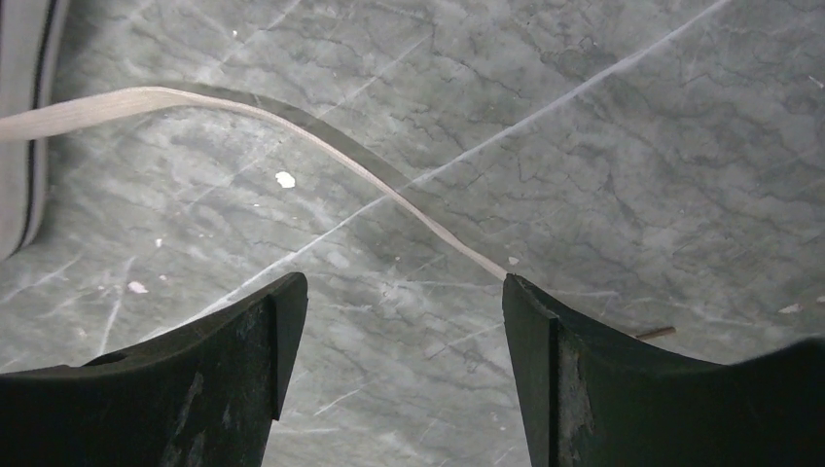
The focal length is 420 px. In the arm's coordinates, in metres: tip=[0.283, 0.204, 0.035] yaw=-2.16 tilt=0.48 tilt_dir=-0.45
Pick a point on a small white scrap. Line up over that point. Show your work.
Small white scrap: pixel (284, 179)
Spot straight below the gripper: (411, 249)
Offset right in the image ≈ -0.051 m
Offset up in the image ≈ 0.029 m
Image right, in the arm's axes = (cos(yaw), sin(yaw)) = (cos(-2.16), sin(-2.16)) = (-0.556, -0.831)
Image up, in the arm's axes = (-sin(yaw), cos(yaw)) = (0.831, -0.556)
Move = offset right × image right + offset up × image up = -0.051 × (-0.556, -0.831) + 0.029 × (0.831, -0.556) = (0.052, 0.026) m
Target = tip + move = (0.283, 0.204) + (0.052, 0.026) = (0.335, 0.230) m
Distance to move = √(0.052² + 0.026²) = 0.058 m
Lined up before moving (within 0.02 m)? 0.058 ≥ 0.02, so no
